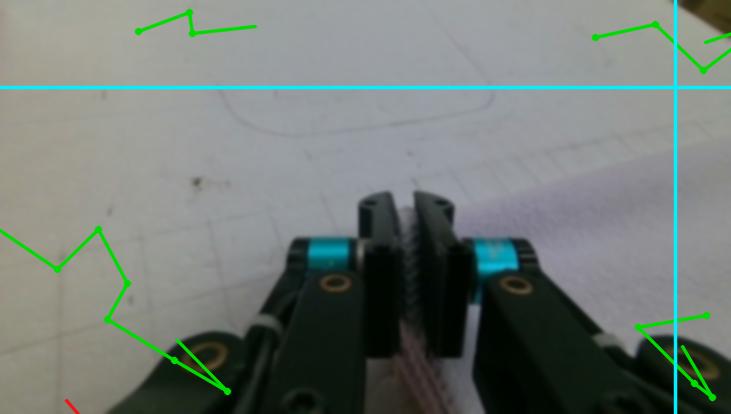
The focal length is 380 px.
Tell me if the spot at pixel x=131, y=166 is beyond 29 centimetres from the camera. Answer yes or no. No.
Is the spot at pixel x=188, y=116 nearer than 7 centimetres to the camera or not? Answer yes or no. No.
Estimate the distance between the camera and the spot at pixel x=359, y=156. It's about 16 centimetres away.
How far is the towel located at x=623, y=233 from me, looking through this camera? I'd say 16 centimetres.
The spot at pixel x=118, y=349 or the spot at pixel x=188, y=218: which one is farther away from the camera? The spot at pixel x=188, y=218, I'd say.
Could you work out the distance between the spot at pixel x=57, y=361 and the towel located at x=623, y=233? Roughly 20 centimetres.
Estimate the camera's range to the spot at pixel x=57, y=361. 9 centimetres from the camera.
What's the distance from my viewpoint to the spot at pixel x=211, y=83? It's about 16 centimetres away.
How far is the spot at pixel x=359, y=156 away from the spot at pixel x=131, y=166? I get 8 centimetres.
